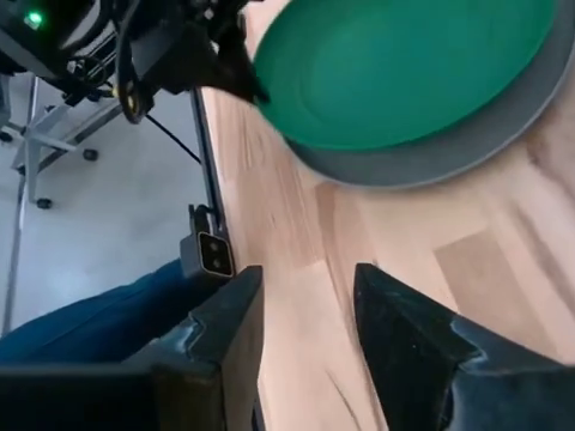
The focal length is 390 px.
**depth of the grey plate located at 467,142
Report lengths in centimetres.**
30.1

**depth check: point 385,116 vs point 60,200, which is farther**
point 60,200

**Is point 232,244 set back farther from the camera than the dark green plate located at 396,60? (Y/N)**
Y.

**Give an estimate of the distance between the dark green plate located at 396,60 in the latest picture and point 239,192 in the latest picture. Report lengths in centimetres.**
20.3

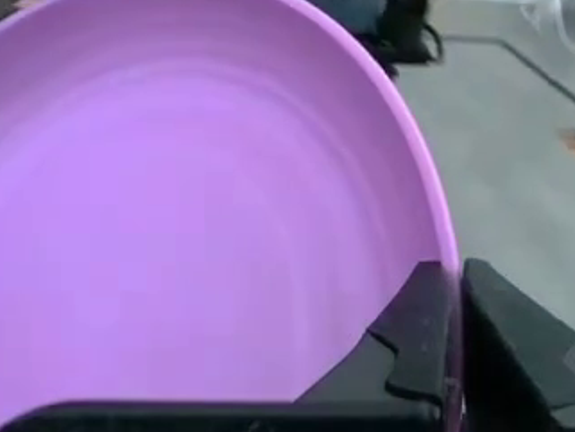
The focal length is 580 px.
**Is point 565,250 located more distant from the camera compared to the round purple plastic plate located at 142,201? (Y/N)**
Y.

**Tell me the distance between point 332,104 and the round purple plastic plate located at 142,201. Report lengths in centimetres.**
5.5

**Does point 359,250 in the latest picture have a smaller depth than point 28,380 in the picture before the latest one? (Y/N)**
N.

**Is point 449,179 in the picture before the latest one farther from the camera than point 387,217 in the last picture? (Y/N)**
Y.

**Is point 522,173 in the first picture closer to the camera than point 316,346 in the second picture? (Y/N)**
N.

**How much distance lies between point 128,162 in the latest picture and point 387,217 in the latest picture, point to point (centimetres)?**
7.0

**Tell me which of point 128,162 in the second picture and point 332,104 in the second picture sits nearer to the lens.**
point 332,104 in the second picture

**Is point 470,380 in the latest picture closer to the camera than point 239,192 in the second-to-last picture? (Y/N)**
Y.

